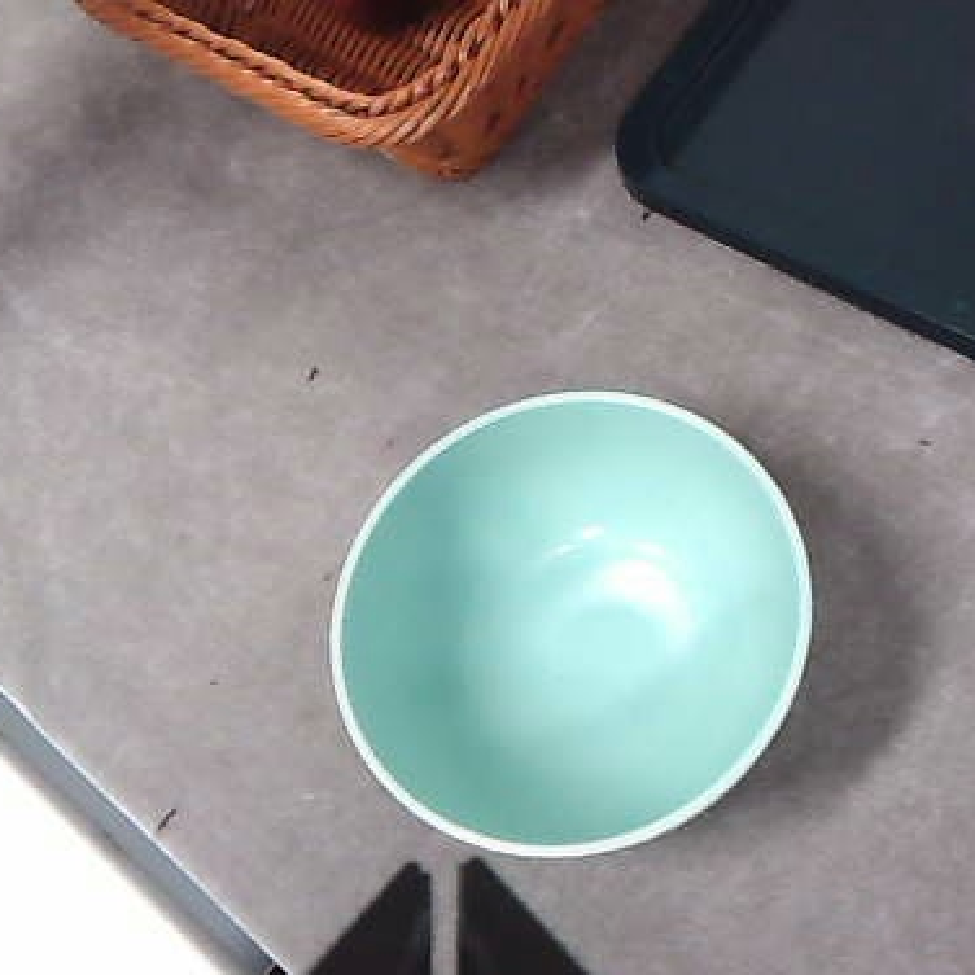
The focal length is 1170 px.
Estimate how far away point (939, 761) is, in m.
0.296
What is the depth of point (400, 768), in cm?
30.6
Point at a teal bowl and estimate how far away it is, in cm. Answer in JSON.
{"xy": [569, 615], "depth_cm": 34.2}
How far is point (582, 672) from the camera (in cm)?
33.6
